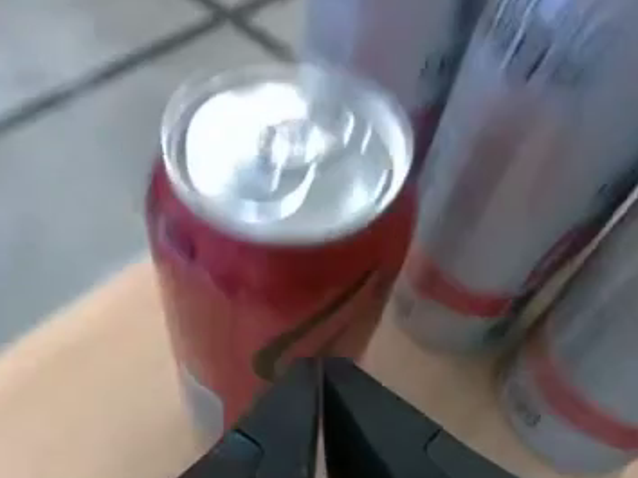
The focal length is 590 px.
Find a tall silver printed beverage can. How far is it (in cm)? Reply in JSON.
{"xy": [610, 27], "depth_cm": 12.0}
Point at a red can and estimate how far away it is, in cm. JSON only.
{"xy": [280, 199], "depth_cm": 11.3}
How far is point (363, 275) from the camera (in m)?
0.122
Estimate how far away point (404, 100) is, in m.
0.192
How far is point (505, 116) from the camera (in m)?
0.148
